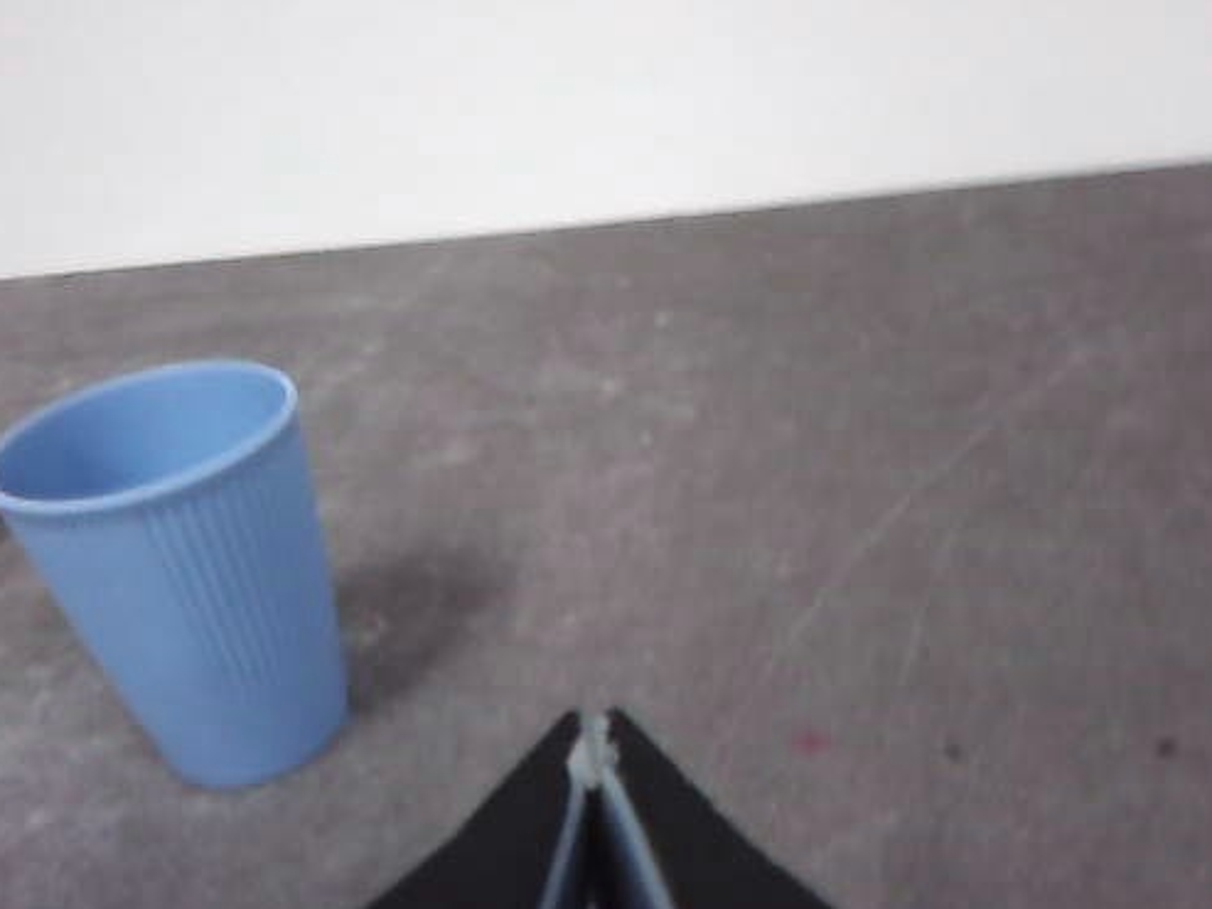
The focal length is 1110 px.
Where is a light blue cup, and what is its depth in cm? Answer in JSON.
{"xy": [151, 492], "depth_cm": 26.1}
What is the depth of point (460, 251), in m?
0.750
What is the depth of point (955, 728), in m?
0.301
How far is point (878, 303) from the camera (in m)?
0.563
